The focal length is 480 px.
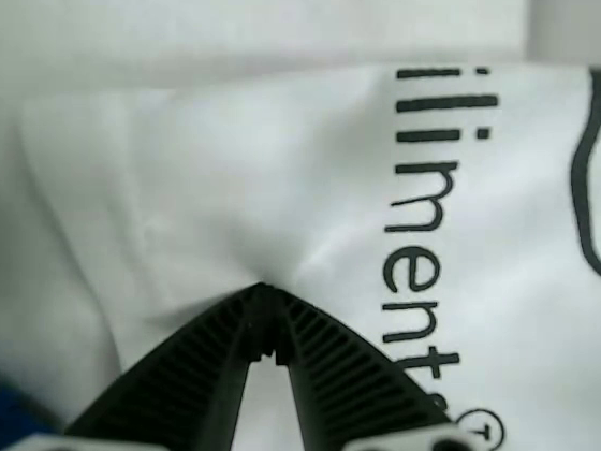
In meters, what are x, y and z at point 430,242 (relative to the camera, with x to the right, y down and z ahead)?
(0.041, 0.005, 0.153)

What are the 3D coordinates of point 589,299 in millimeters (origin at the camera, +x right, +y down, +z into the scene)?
(97, 25, 164)

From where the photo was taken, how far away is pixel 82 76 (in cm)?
12.5

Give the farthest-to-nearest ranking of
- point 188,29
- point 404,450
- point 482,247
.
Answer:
point 482,247 > point 188,29 > point 404,450

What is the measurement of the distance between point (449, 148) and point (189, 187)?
78 millimetres

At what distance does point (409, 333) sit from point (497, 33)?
9.4 cm

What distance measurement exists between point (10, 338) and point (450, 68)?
0.143 meters

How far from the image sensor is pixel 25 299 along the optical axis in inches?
5.22

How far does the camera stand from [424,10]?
13.4cm

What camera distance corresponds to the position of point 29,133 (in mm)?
124

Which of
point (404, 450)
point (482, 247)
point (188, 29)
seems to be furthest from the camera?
point (482, 247)

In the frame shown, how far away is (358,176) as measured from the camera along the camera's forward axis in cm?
14.7

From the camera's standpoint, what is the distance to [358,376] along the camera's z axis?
0.108 metres

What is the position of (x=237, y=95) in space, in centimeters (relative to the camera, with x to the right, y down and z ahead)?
(-1.7, -3.6, 13.4)

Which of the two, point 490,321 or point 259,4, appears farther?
point 490,321

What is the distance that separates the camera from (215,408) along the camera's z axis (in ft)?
0.329

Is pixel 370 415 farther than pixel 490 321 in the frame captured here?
No

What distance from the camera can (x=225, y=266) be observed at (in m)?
0.147

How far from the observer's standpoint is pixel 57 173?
13.2 centimetres

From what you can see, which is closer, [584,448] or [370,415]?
[370,415]

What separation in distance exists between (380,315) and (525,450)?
0.076 m
